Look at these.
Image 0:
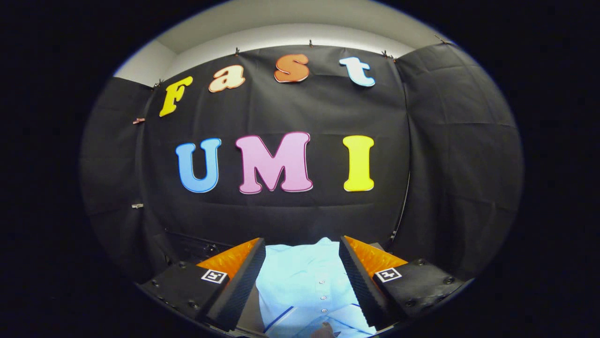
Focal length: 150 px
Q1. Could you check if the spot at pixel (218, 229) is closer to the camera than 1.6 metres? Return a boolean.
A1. true

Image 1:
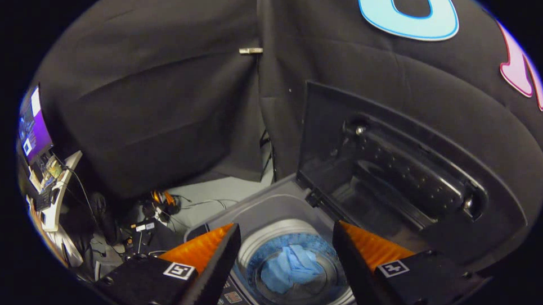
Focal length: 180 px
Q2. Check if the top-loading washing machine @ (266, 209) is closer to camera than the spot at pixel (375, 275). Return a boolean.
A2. false

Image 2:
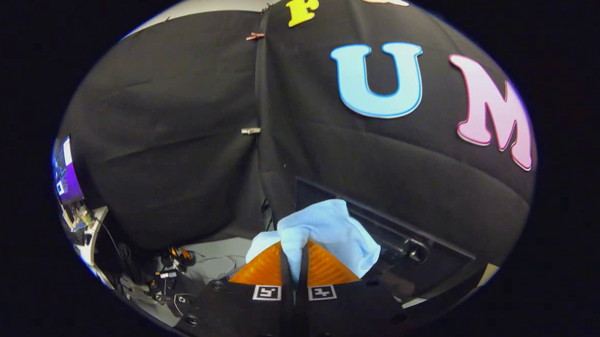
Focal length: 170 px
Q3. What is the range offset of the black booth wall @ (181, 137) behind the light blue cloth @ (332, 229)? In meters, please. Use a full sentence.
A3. Relative to the camera, the black booth wall @ (181, 137) is deeper than the light blue cloth @ (332, 229) by 0.499 metres.

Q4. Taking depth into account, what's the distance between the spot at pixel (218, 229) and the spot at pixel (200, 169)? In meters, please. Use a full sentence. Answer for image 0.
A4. As the crow flies, the spot at pixel (218, 229) to the spot at pixel (200, 169) is 0.380 metres.

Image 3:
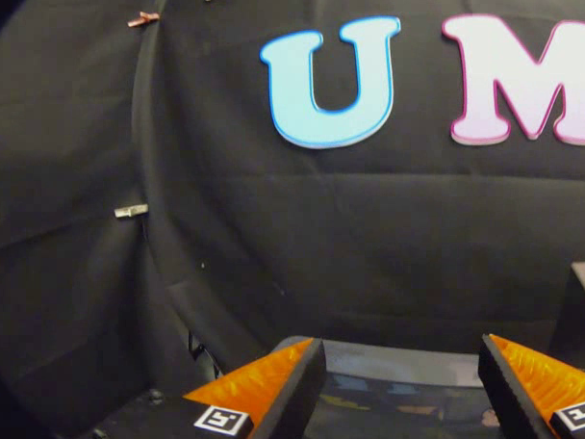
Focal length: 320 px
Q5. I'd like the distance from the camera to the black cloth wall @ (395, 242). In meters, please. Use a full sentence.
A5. The distance between the lens and the black cloth wall @ (395, 242) is 0.631 metres.

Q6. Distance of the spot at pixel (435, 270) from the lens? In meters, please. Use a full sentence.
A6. In camera coordinates, the spot at pixel (435, 270) has a depth of 0.606 metres.

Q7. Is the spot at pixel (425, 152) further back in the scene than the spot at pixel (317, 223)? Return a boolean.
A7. false

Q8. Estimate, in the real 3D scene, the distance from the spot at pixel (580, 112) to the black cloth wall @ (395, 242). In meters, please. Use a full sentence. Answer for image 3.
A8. Measured point to point, the spot at pixel (580, 112) and the black cloth wall @ (395, 242) are 0.491 metres apart.

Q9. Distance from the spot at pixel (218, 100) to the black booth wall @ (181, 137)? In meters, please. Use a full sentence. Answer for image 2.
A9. A string stretched from the black booth wall @ (181, 137) to the spot at pixel (218, 100) would measure 0.279 metres.

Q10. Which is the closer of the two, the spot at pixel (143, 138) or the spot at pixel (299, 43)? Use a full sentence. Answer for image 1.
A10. Between the spot at pixel (143, 138) and the spot at pixel (299, 43), the one that comes first in depth is the spot at pixel (299, 43).

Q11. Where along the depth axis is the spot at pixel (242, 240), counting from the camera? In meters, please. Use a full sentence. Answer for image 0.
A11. The camera sees the spot at pixel (242, 240) at a depth of 0.705 metres.

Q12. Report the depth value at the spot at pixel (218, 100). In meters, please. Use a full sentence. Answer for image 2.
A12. The spot at pixel (218, 100) appears at a camera distance of 0.694 metres.

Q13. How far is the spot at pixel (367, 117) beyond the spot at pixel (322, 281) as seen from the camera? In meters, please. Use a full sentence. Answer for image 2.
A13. With the spot at pixel (322, 281) set to zero depth, the spot at pixel (367, 117) sits at 0.416 metres.

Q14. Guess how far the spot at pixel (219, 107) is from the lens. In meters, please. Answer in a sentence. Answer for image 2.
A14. The distance between the camera and the spot at pixel (219, 107) comes out to 0.710 metres.

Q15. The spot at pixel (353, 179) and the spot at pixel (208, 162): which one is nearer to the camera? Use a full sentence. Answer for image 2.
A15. Comparing how far the spot at pixel (353, 179) and the spot at pixel (208, 162) are from the camera, the nearer is the spot at pixel (353, 179).

